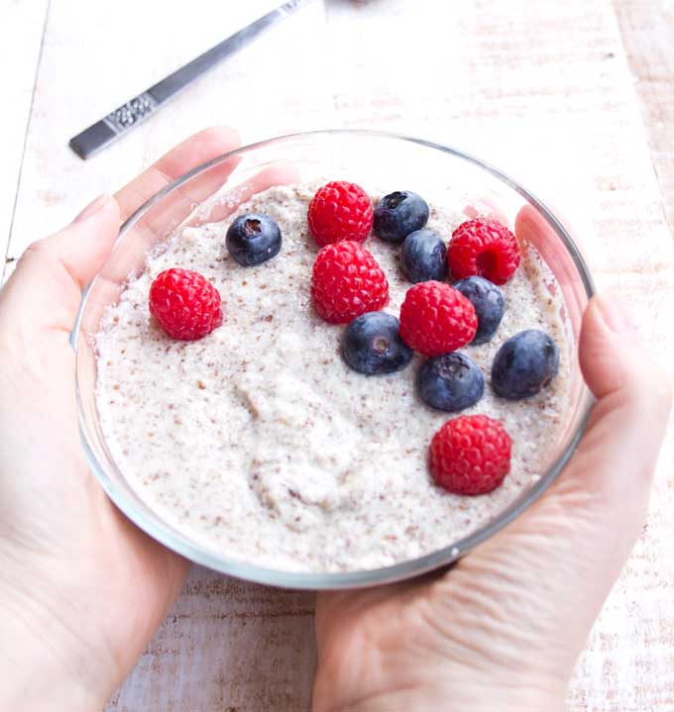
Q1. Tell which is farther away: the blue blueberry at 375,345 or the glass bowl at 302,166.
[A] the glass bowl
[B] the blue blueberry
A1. A

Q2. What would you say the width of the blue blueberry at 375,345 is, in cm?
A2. 1.6cm

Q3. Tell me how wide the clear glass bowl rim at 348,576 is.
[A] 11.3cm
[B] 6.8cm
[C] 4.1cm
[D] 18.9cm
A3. A

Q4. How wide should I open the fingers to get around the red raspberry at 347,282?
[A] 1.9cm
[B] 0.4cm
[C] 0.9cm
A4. A

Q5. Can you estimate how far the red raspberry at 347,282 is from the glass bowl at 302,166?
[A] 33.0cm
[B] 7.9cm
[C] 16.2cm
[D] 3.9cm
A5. B

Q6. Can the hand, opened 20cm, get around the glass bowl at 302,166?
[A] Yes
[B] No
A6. A

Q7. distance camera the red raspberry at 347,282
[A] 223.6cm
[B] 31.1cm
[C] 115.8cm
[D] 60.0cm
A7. B

